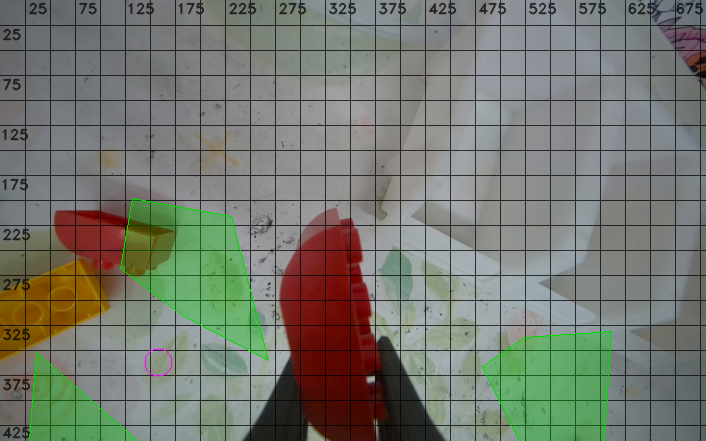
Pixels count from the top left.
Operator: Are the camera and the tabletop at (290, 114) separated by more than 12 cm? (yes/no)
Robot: Yes.
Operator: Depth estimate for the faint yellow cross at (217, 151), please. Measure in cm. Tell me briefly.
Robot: The faint yellow cross at (217, 151) sits about 17.7 cm away.
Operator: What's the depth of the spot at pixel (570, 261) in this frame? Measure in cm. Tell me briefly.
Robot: Around 16.8 cm.
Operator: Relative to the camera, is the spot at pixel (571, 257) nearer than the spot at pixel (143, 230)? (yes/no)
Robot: No.
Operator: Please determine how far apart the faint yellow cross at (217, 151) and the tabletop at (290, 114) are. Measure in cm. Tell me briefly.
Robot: About 5.9 cm, straight-line.
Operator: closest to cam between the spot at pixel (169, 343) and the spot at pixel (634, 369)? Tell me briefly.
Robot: The spot at pixel (169, 343), by the look of it.
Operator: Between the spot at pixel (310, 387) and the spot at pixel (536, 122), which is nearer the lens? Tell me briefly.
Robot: The spot at pixel (310, 387) is nearer the lens.
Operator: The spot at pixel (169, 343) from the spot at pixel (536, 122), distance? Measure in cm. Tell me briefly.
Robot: Close to 33.3 cm.
